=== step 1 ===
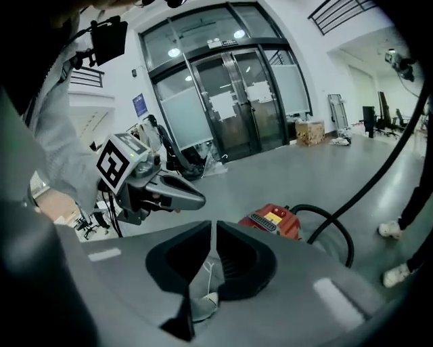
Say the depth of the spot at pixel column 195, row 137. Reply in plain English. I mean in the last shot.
I'd estimate 237 cm.
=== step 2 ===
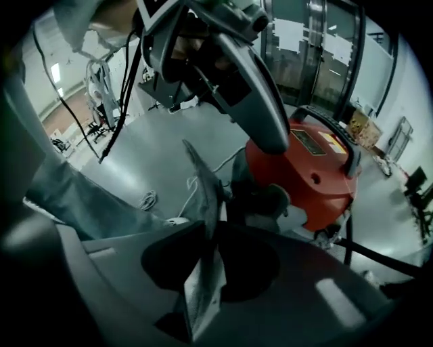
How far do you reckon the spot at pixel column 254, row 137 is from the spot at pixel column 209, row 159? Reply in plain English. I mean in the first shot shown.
Just about 121 cm.
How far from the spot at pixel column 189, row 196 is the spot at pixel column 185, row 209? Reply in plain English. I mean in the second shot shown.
I get 8 cm.
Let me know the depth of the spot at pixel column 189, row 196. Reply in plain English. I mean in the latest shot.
Looks like 53 cm.
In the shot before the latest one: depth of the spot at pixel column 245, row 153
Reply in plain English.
Roughly 244 cm.
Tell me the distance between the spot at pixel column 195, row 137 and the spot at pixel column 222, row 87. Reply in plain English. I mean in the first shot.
Roughly 132 cm.
